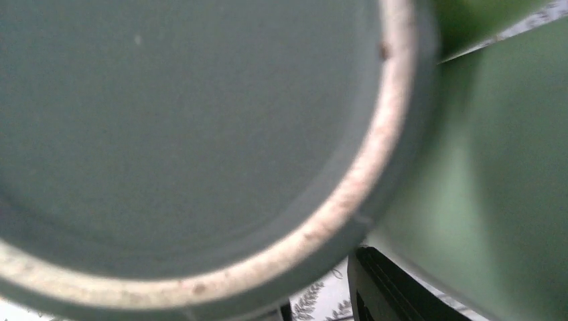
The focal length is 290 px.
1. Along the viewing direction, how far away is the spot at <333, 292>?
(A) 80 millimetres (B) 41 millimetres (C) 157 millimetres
C
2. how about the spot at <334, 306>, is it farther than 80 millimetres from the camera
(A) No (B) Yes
B
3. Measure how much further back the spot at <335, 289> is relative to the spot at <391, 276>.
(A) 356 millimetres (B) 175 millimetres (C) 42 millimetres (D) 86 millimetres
D
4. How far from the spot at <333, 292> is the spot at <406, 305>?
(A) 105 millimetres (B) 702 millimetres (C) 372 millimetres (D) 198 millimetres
A
